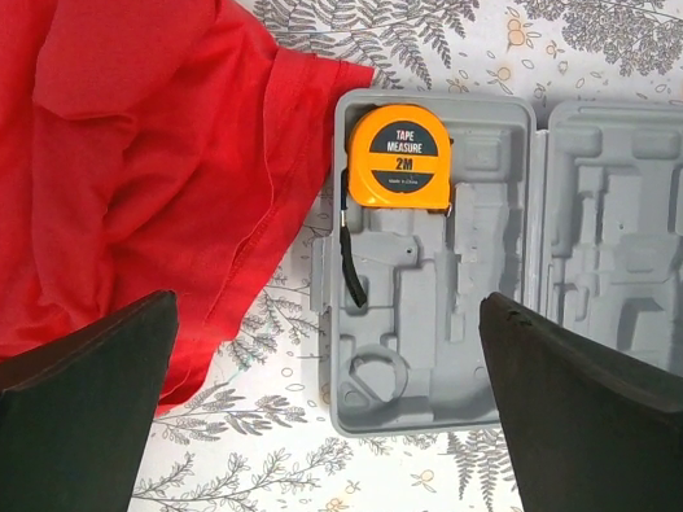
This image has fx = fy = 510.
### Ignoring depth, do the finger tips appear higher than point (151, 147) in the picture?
no

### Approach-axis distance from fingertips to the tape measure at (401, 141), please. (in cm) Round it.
14

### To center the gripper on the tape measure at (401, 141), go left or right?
right

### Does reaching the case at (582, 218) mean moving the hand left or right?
right

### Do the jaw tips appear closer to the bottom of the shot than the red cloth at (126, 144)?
yes

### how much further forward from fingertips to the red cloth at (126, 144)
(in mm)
120

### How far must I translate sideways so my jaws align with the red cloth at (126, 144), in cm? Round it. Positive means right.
-10

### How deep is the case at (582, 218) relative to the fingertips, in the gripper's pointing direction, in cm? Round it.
13

